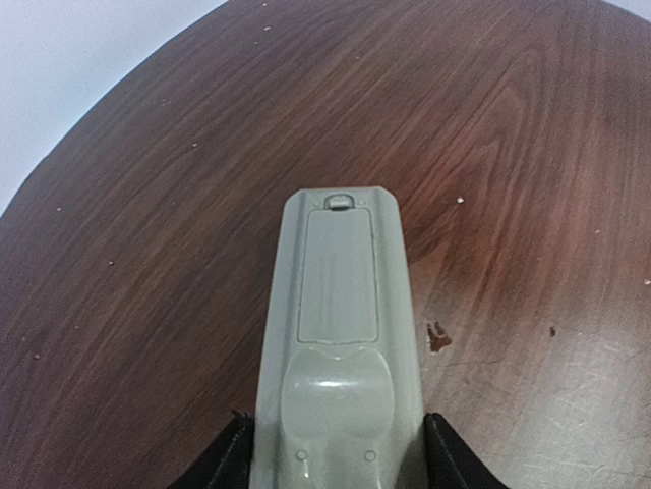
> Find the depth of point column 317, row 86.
approx. 24.2 cm
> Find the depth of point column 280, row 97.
approx. 24.3 cm
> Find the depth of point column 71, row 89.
approx. 31.0 cm
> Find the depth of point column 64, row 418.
approx. 15.4 cm
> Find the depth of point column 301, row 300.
approx. 10.3 cm
